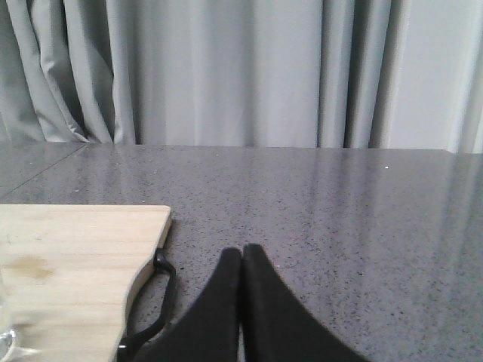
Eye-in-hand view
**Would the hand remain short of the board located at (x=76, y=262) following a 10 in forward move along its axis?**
No

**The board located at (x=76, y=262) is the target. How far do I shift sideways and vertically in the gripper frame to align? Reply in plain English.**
Aligning the claw with the board located at (x=76, y=262) in the gripper frame takes 5.0 in to the left and 3.6 in down.

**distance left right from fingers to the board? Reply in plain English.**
With respect to the gripper tips, the lateral displacement of the board is 5.0 in to the left.

